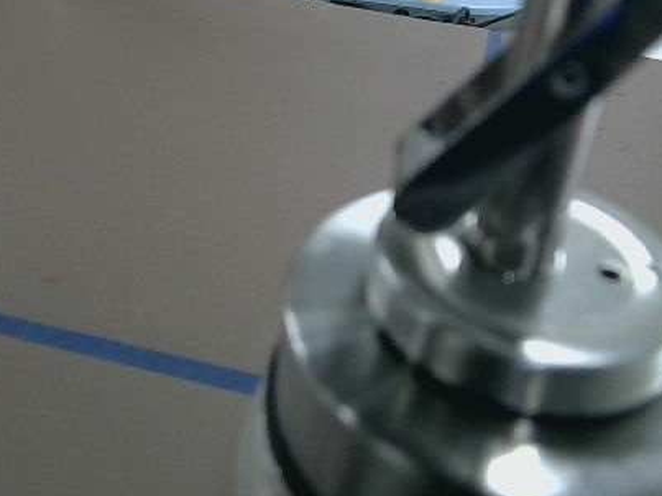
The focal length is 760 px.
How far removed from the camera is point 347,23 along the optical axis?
1.893 ft

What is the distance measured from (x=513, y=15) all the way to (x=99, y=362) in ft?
2.269

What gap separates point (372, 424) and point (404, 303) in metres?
0.012

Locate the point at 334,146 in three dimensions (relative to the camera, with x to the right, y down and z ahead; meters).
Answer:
(0.002, -0.058, 0.429)

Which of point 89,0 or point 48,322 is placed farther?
point 89,0

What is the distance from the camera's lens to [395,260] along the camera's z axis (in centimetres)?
7.9

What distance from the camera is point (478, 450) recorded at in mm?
70

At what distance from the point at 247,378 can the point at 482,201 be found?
22.7 centimetres

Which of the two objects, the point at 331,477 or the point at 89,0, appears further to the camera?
the point at 89,0

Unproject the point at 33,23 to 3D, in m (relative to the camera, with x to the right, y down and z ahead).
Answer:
(-0.208, -0.156, 0.521)

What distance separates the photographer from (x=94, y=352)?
11.51 inches

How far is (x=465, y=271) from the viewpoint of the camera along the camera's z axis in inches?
3.03

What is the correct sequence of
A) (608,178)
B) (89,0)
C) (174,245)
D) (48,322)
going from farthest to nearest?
(89,0) → (608,178) → (174,245) → (48,322)

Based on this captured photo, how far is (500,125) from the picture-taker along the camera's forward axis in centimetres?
6.8

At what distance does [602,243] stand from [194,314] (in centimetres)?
24.8

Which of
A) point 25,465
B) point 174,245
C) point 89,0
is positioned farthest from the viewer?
point 89,0

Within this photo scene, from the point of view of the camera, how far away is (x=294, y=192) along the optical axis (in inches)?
15.35

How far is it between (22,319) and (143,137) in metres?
0.147

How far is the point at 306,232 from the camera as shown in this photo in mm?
365

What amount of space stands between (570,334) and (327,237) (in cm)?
3.2

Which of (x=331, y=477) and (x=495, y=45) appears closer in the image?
(x=331, y=477)

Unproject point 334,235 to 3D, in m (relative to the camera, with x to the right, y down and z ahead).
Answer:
(0.000, -0.002, 0.092)

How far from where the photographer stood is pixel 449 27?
0.594m
